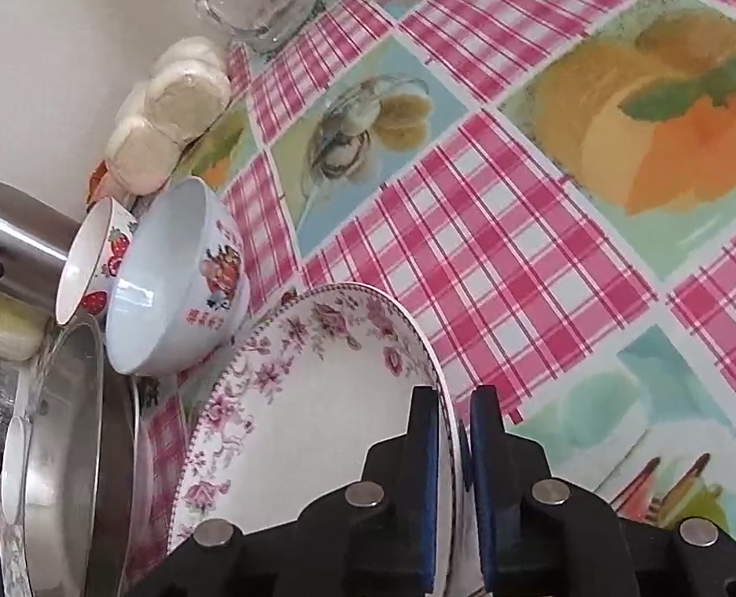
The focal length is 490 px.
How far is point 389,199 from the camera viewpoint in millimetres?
227

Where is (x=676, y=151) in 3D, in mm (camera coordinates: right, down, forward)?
(110, -53, 143)

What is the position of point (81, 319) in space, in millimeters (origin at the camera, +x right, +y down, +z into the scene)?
(-212, 17, 308)

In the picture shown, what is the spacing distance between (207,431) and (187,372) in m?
0.091

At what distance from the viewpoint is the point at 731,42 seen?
0.136 meters

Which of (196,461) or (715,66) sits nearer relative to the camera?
(715,66)

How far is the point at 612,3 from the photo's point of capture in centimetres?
18.2

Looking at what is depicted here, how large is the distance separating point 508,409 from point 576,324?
0.037m

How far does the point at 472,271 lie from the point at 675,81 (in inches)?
4.61

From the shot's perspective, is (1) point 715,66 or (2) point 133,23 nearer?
(1) point 715,66

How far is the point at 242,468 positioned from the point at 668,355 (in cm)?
18.1

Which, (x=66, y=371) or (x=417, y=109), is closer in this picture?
(x=417, y=109)

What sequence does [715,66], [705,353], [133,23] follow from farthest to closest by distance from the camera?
[133,23], [715,66], [705,353]

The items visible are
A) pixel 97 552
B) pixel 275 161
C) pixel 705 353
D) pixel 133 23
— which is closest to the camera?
pixel 705 353

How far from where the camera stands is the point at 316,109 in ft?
1.001

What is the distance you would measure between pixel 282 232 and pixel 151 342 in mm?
106

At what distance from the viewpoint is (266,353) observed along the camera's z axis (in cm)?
21.0

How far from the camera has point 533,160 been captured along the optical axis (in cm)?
18.3

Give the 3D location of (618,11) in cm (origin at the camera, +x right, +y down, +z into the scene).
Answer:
(11.6, -14.0, 17.9)

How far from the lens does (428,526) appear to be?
0.076 metres

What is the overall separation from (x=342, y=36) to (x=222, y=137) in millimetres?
135

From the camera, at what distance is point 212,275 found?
22.2 cm

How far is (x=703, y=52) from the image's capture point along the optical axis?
5.69 inches
